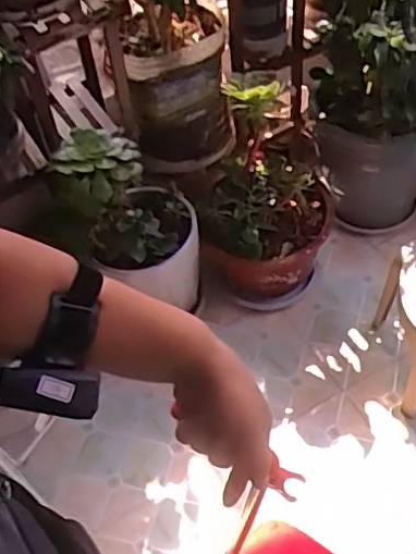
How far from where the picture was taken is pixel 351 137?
4.613ft

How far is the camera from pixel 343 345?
1.46 meters

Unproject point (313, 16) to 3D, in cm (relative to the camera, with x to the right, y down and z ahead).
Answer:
(25.5, -62.3, 157.5)

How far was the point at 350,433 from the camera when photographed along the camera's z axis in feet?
4.38

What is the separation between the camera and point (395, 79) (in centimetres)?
127.0

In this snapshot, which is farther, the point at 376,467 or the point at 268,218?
the point at 268,218

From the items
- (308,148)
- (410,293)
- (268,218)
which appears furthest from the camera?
(308,148)

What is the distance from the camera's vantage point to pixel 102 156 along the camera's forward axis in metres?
1.23

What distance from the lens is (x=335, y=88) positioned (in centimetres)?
141.9

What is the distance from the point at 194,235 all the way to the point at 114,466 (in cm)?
51.9

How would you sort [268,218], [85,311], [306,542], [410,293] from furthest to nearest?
[268,218] → [410,293] → [306,542] → [85,311]

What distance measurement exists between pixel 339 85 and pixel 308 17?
0.913 feet

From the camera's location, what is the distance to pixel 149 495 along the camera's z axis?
4.307ft

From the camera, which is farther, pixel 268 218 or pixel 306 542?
pixel 268 218

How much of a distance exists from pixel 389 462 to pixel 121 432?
0.57m

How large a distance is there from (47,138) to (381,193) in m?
0.93

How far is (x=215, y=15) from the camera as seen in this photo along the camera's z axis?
1.49 metres

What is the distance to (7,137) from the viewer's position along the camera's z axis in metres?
1.37

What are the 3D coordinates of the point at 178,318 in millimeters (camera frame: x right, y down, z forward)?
(-23, 33, 513)

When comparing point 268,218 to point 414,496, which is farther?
point 268,218

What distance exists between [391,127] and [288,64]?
1.023 ft

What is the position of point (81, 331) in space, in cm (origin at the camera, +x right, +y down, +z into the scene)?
(-9.2, 4.0, 47.9)

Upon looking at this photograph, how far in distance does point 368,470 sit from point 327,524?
0.14m
